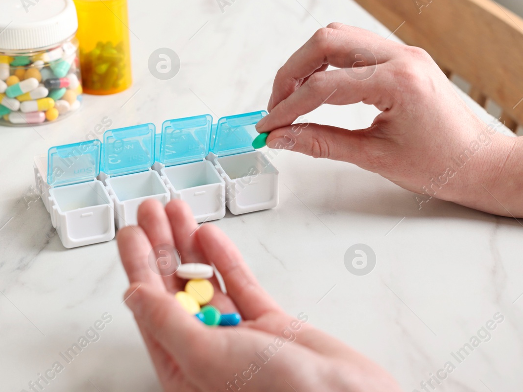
The width of the blue translucent lid at (128, 149) is 3.1 cm.
As the crow flies, the orange prescription bottle at (91, 12) to the clear pill jar at (26, 55) is 4.9 cm.
The longest side of the pill organizer at (156, 174) is approximately 10.8 cm.
